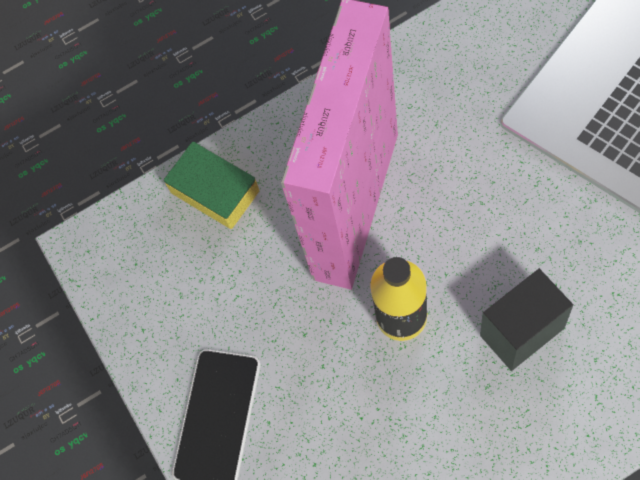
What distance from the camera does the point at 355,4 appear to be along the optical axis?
1.12 meters

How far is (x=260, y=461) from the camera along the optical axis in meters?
1.26

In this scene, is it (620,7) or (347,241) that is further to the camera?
(620,7)

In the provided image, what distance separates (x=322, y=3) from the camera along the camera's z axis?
2229 mm

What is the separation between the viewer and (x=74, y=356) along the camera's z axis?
2001 mm

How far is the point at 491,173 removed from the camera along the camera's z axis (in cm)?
136.0

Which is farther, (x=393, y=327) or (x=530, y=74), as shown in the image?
(x=530, y=74)

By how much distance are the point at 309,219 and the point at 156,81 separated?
1.16 meters

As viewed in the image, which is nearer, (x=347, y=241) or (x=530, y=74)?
(x=347, y=241)

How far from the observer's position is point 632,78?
137.5 cm

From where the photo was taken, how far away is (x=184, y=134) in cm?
215.0

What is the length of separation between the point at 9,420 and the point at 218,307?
0.81m

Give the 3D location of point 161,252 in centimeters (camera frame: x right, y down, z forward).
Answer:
(-20.2, 1.6, 136.7)

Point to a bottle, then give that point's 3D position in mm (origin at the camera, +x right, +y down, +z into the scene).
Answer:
(399, 299), at (87, 65, 1173)

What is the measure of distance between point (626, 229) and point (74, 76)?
1313 mm

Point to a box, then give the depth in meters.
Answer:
(344, 144), 1.067 meters

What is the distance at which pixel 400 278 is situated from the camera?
3.756 feet

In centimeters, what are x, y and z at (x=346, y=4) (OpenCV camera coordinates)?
(2.8, -24.8, 112.6)

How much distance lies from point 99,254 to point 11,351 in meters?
0.73
